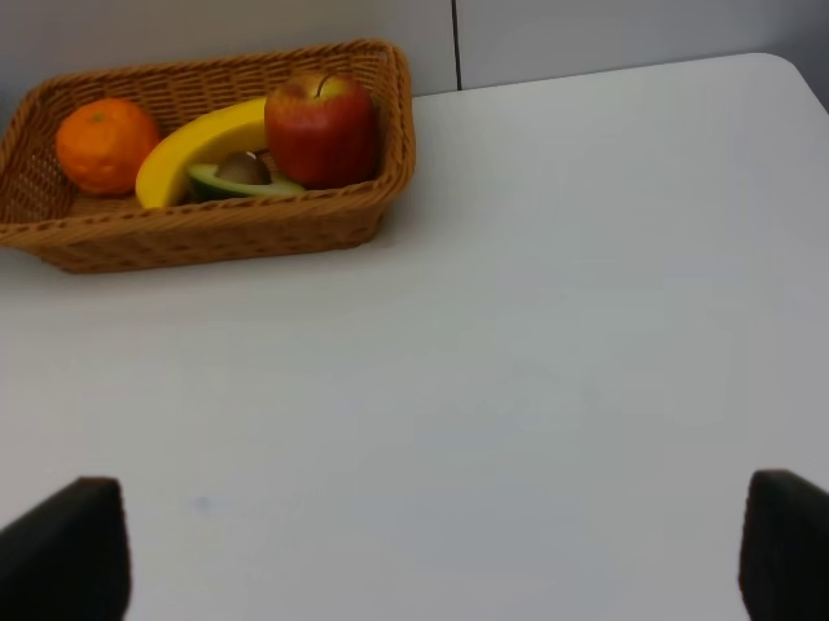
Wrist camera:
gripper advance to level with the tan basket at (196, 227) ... 37 cm.
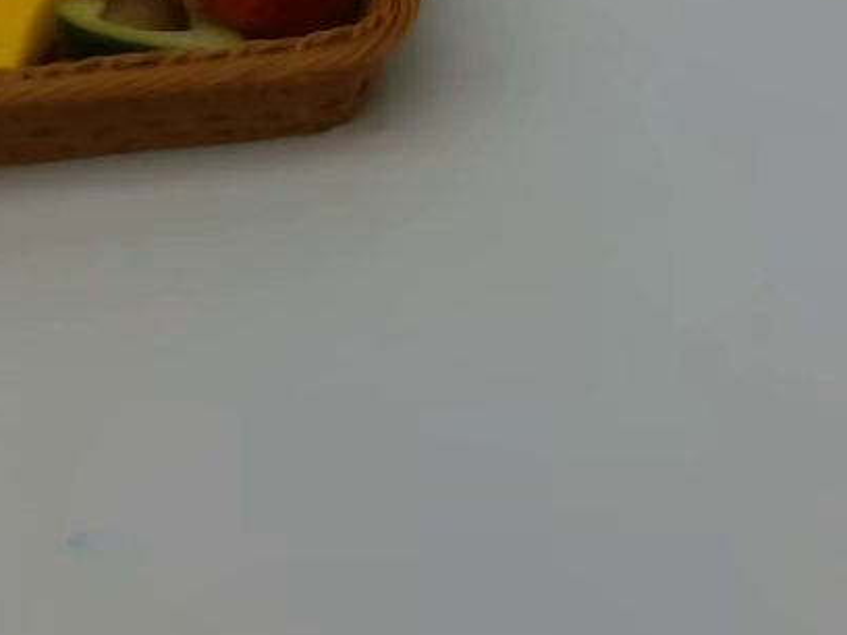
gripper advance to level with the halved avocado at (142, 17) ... 42 cm.
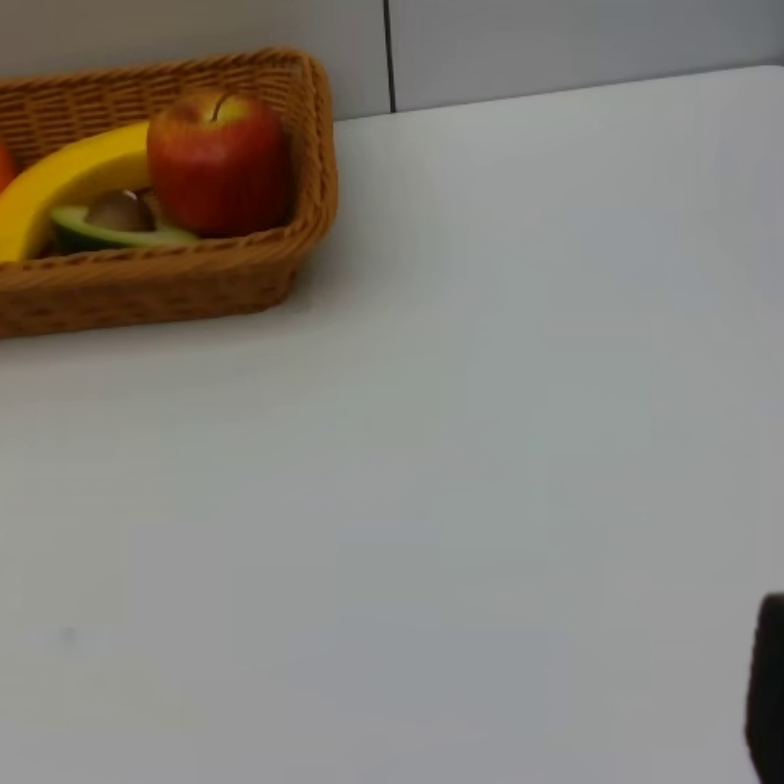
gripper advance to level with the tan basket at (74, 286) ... 37 cm.
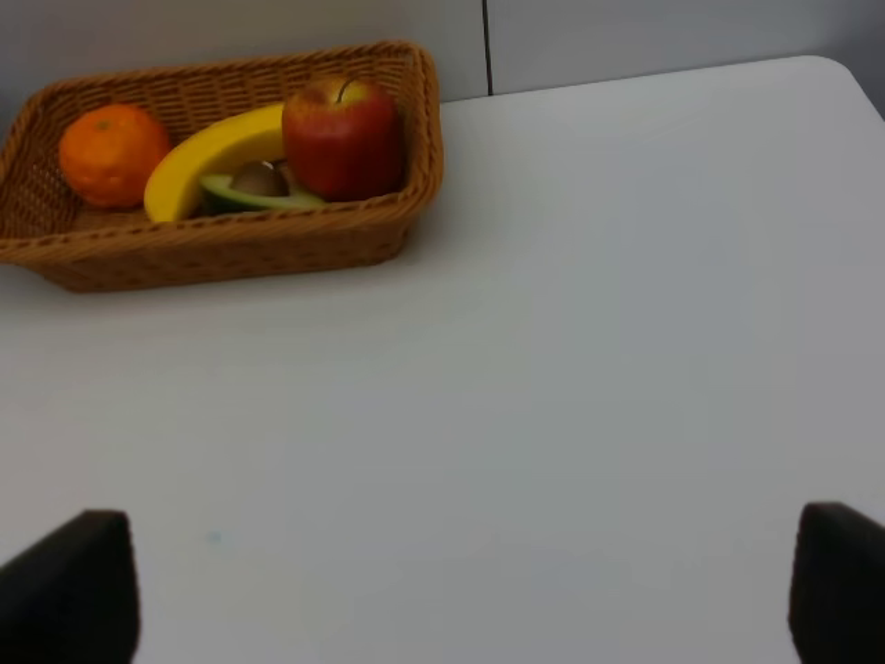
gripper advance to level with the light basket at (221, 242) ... 37 cm.
